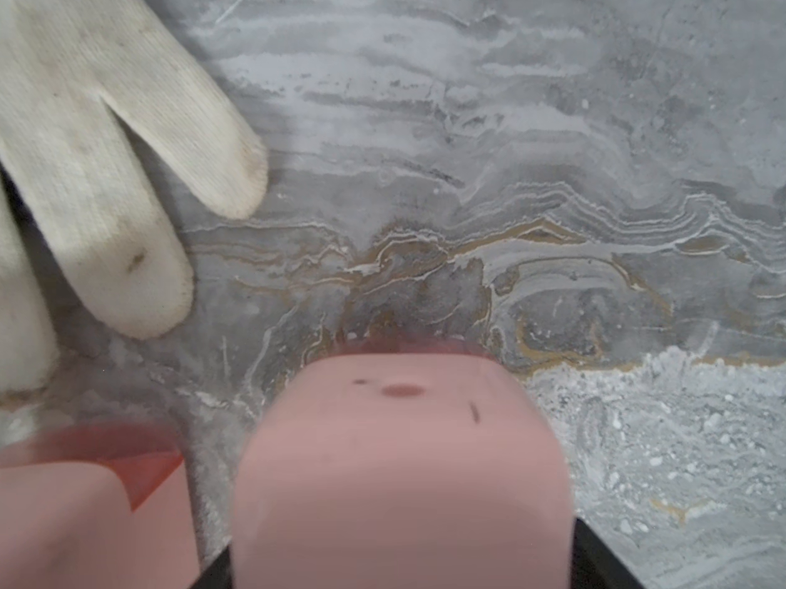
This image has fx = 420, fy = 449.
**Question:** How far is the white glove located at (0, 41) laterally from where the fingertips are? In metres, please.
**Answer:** left 0.106

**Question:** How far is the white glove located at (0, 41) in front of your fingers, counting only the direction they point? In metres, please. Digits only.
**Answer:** 0.059

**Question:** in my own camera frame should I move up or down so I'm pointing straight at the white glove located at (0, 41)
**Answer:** up

